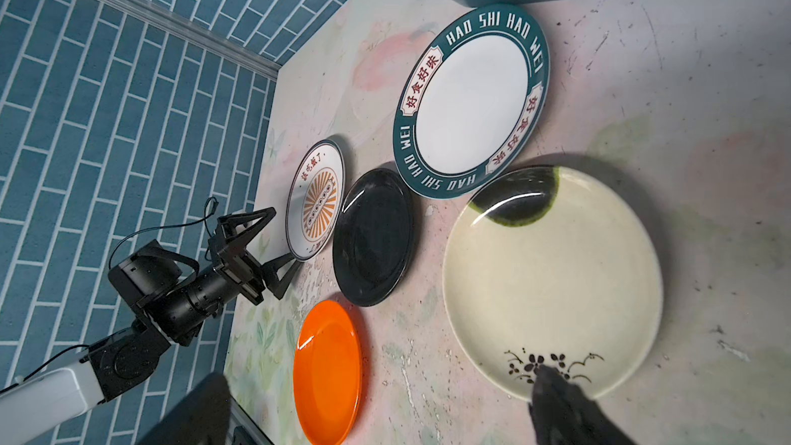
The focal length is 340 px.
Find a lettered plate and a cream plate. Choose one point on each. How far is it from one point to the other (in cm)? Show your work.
Lettered plate: at (475, 91), depth ≈ 34.3 cm
Cream plate: at (552, 271), depth ≈ 24.2 cm
Offset across the image ≈ 14.9 cm
Depth offset = 34.3 - 24.2 = 10.1 cm
Distance = √(offset across the image² + depth offset²) = √(14.9² + 10.1²) = 18.0 cm
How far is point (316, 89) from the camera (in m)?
0.659
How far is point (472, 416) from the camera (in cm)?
27.0
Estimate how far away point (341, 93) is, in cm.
57.4
